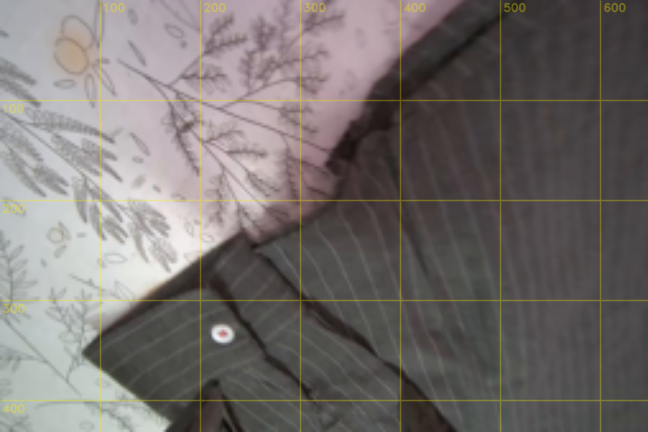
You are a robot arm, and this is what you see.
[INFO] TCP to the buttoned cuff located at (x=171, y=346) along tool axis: 38mm.
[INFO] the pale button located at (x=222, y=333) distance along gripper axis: 41mm.
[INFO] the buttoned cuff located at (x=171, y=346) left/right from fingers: Left: 70mm.
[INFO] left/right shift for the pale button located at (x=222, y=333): Left: 44mm.
